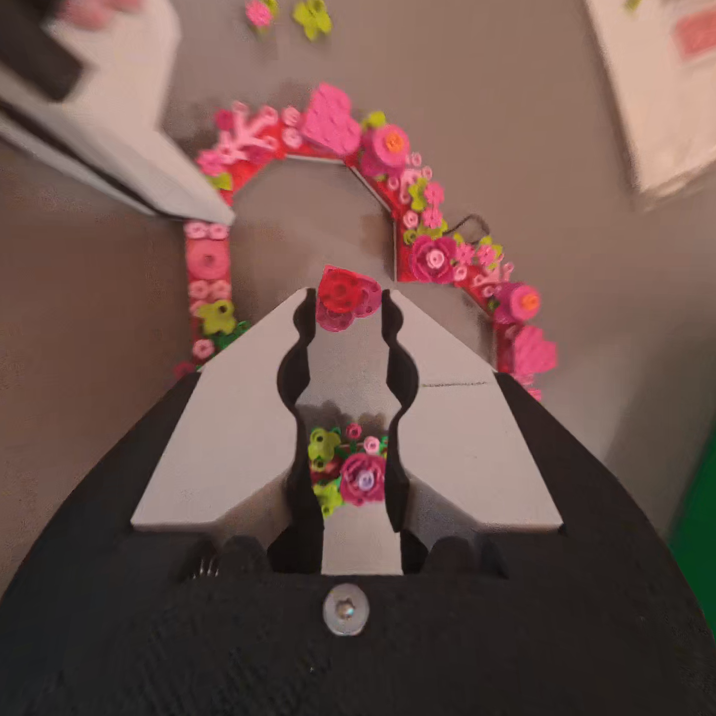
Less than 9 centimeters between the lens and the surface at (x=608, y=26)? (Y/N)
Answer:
N
